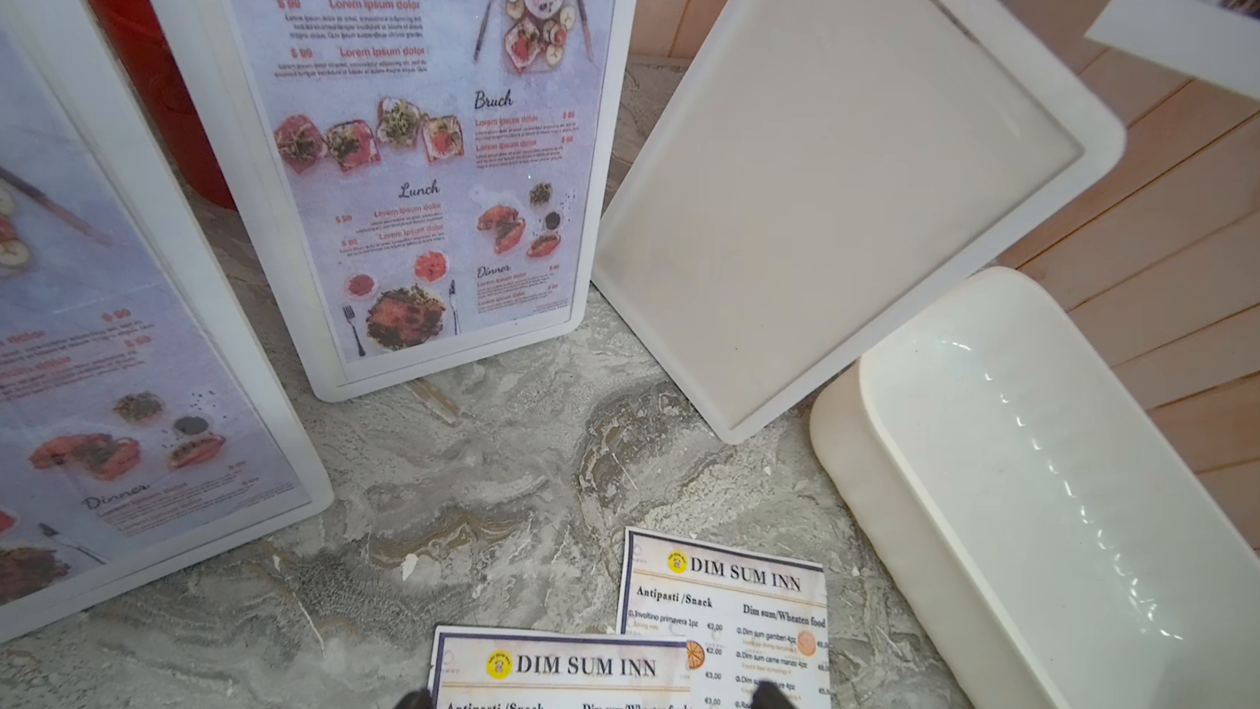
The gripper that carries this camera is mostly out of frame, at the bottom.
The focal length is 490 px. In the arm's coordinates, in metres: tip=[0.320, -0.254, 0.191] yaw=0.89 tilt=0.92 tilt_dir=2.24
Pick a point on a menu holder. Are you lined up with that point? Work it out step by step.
Menu holder: at (410, 107)
Where the gripper would land if lowered vertically: (495, 678)
Gap right in the image ≈ -0.060 m
Gap up in the image ≈ 0.188 m
Image right, in the arm's axes = (cos(yaw), sin(yaw)) = (cos(0.89), sin(0.89)) = (0.629, 0.777)
Image up, in the arm's axes = (-sin(yaw), cos(yaw)) = (-0.777, 0.629)
Move = gap right × image right + gap up × image up = -0.060 × (0.629, 0.777) + 0.188 × (-0.777, 0.629) = (-0.184, 0.072) m
New position = tip + move = (0.320, -0.254) + (-0.184, 0.072) = (0.136, -0.182) m
Length of the move = √((-0.184)² + 0.072²) = 0.198 m
Lined up (within 0.02 m)? 0.198 ≥ 0.02, so no
